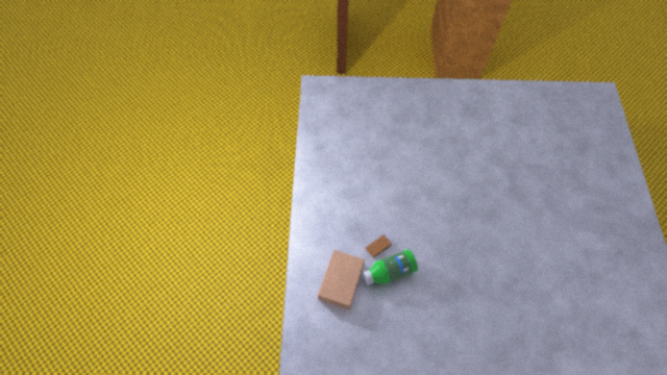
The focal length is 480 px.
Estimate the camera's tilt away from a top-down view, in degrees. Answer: 28 degrees.
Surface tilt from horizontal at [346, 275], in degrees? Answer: 0 degrees.
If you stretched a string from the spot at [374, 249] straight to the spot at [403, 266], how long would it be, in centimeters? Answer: 9.0 cm.
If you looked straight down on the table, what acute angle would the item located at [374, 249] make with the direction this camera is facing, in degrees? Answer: 54 degrees.
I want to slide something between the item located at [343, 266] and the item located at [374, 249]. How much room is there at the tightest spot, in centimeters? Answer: 2.7 cm.
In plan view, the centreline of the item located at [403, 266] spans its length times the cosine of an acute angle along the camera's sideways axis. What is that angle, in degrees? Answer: 22 degrees.
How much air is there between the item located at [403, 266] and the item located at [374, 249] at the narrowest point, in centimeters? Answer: 2.0 cm.
